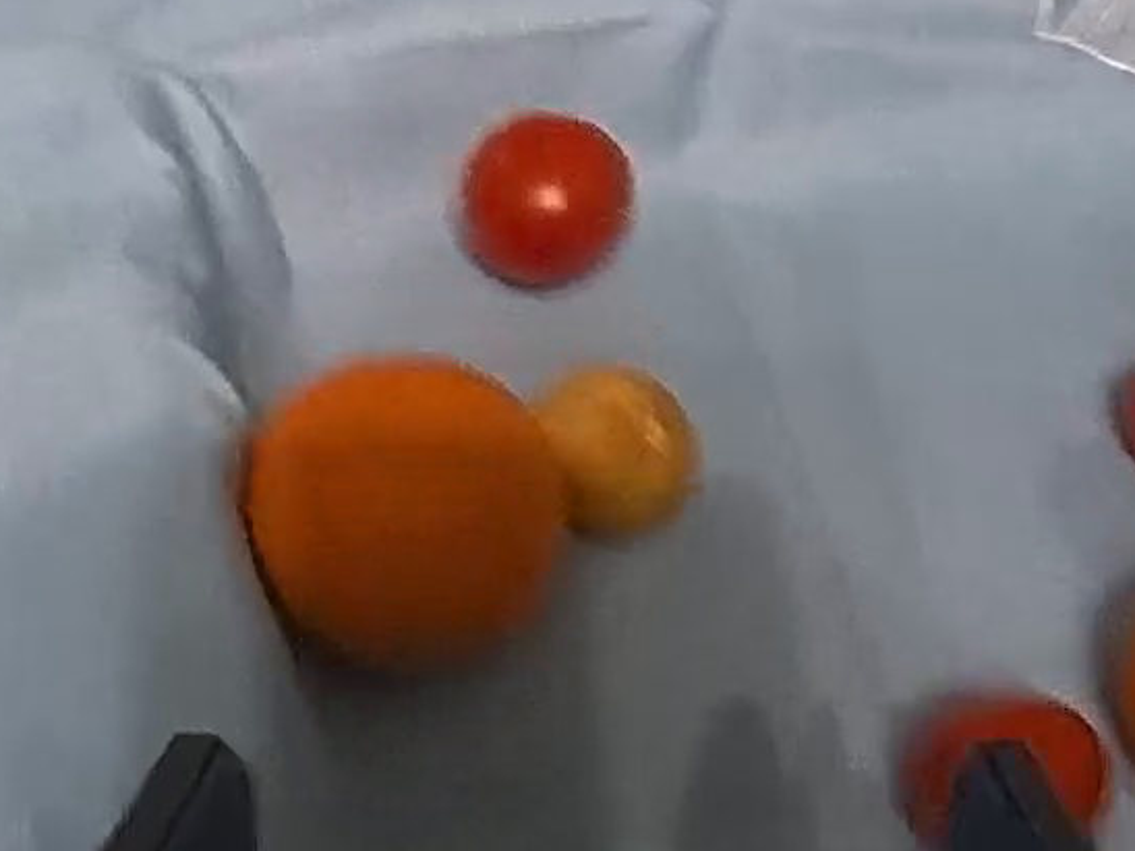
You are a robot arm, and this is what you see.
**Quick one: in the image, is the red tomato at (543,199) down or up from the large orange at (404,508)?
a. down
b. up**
b

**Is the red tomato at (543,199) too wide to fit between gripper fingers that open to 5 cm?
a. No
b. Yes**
a

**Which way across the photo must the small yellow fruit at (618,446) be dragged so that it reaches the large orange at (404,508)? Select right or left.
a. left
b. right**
a

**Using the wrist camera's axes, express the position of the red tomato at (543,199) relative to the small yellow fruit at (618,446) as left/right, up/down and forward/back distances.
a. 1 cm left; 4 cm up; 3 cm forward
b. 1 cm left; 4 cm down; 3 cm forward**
a

